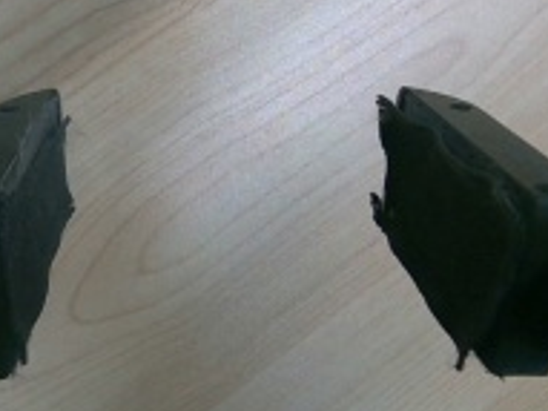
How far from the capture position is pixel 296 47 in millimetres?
158

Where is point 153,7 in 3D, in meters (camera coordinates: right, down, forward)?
(-0.029, -0.047, 0.143)

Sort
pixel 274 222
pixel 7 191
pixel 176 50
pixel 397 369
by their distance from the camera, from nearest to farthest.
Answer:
pixel 7 191 → pixel 176 50 → pixel 274 222 → pixel 397 369

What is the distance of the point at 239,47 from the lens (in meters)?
0.153

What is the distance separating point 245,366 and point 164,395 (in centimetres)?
2.4

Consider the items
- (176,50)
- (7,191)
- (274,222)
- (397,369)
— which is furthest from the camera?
(397,369)

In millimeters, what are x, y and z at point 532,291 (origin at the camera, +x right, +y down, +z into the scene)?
(31, 10, 81)

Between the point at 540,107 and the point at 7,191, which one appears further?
the point at 540,107

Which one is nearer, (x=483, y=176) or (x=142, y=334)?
(x=483, y=176)

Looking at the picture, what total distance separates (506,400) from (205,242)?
11.5 centimetres

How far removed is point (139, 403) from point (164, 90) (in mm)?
86

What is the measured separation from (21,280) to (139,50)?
0.077 metres

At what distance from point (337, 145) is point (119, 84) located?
0.060m

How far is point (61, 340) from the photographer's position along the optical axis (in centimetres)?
15.9

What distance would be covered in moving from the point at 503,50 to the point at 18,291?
0.147 metres

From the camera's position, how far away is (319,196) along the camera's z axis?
172mm

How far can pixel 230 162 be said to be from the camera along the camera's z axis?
161mm

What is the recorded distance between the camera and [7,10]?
13.2cm

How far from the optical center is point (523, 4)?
6.92 inches

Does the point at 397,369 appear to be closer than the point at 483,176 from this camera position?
No

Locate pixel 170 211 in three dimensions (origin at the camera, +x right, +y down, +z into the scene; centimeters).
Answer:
(-2.7, 0.1, 15.9)

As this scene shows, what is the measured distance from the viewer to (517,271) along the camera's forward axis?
8.0 cm

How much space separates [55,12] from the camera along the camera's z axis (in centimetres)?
13.6
